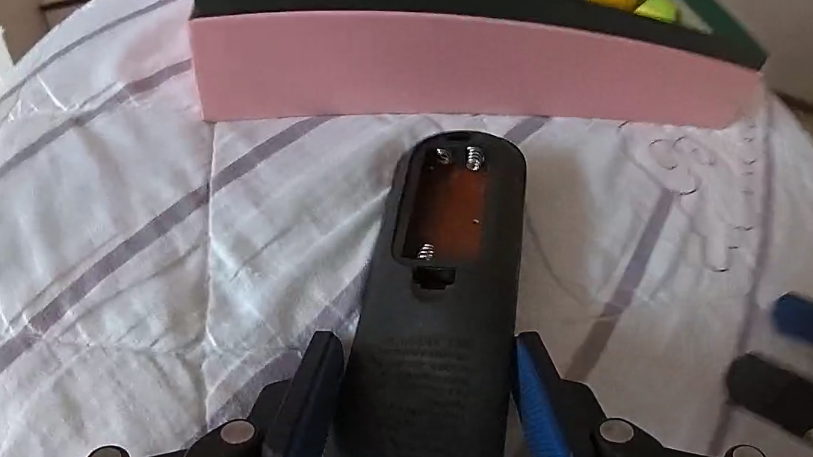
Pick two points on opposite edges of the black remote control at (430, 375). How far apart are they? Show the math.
True size ~ 4.0 cm
Edges: (349, 356), (508, 395)
Size in the image = sqrt((508 - 349)**2 + (395 - 356)**2) = 164 px
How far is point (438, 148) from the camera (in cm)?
15.3
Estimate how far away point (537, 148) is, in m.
0.184
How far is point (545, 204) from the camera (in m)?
0.167
